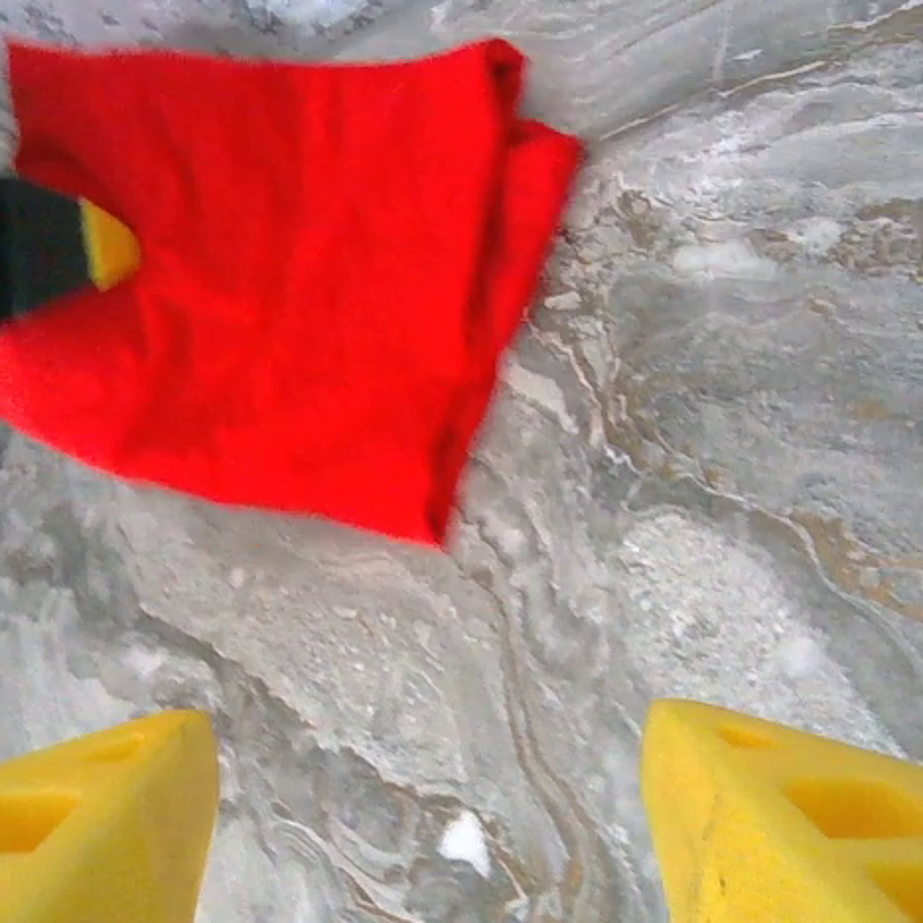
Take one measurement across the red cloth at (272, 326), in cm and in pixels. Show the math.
Real size ≈ 21.1 cm
Endpoints: (255, 506), (299, 66)
Size in the image = √((299 - 255)² + (506 - 66)²) = 442 px
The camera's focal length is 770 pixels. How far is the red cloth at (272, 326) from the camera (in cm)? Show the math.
Distance from the camera = focal length × real size / size in the image = 770 × 21.1 / 442 = 36.8 cm
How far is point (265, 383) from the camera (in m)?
0.355
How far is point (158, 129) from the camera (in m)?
0.348
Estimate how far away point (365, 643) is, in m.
0.318
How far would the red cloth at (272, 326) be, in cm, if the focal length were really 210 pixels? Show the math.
Distance from the camera = focal length × real size / size in the image = 210 × 21.1 / 442 = 10.0 cm
